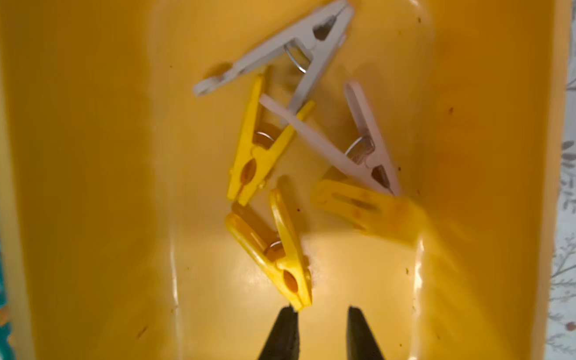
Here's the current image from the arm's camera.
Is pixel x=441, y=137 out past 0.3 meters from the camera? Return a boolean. False
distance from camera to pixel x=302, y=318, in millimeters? It's 165 millimeters away.
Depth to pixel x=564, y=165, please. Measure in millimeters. That's 146 millimeters.
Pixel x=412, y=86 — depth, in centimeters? Somewhere near 14 centimeters.
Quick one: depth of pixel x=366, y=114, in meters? Its depth is about 0.14 meters.
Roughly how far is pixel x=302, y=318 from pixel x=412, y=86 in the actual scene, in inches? About 5 inches apart.
